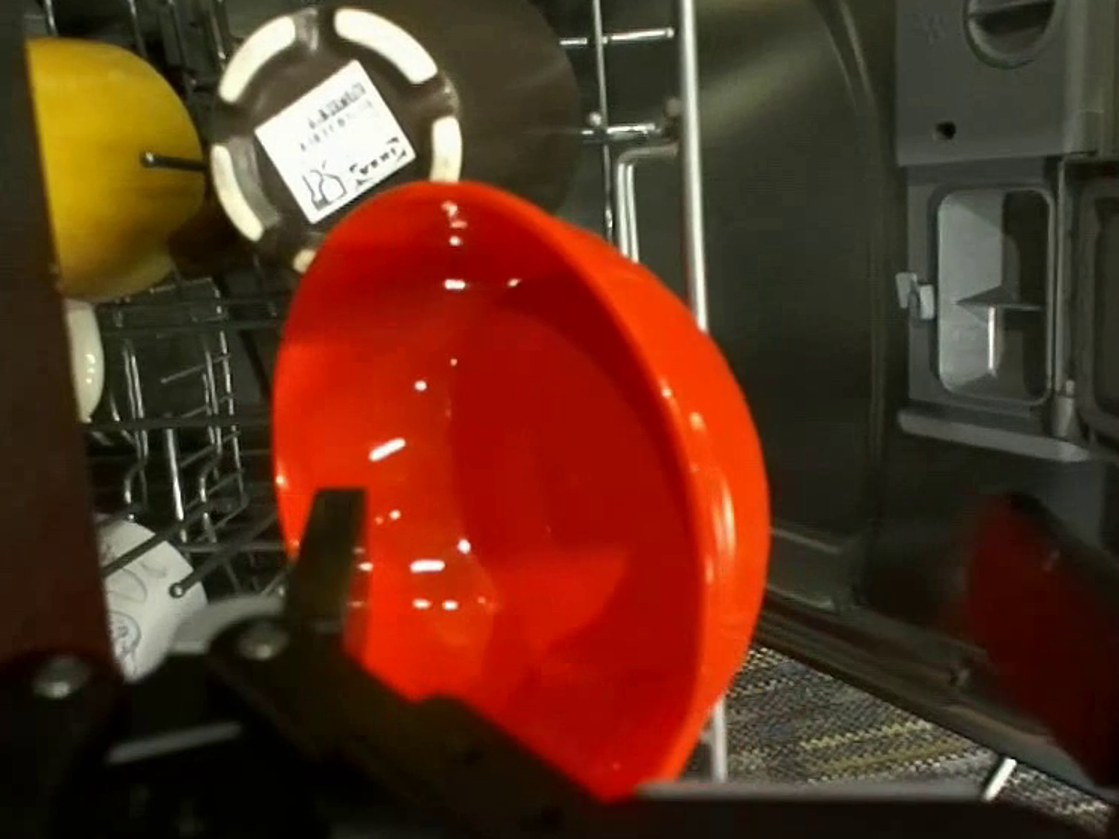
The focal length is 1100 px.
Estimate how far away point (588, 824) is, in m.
0.081
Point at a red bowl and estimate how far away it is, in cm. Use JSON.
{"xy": [506, 385], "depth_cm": 25.0}
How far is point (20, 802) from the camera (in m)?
0.089
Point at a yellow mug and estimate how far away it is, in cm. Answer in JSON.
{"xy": [112, 115], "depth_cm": 31.8}
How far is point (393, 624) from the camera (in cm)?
25.3
